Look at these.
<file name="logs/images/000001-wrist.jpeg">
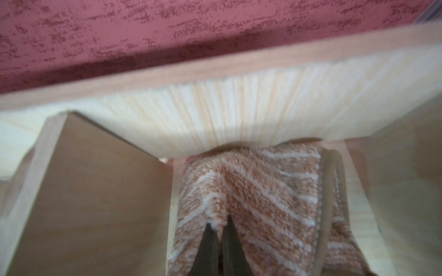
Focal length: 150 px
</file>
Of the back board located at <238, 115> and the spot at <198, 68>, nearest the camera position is the spot at <198, 68>.
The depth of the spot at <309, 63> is 6 centimeters.
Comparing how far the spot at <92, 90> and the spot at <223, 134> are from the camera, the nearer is the spot at <92, 90>.
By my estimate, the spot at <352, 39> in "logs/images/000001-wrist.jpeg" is 6 centimeters from the camera.
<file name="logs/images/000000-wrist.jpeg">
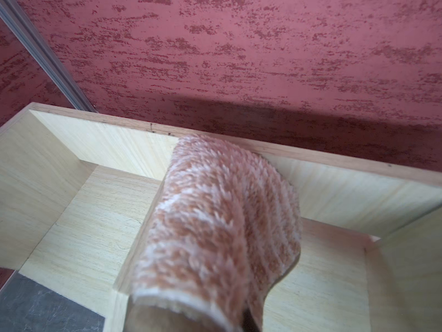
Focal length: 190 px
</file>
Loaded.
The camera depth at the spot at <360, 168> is 13 centimeters.
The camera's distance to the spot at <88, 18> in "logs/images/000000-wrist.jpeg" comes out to 37 centimeters.
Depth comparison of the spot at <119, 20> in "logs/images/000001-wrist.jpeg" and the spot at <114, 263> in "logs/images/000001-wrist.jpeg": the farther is the spot at <119, 20> in "logs/images/000001-wrist.jpeg".
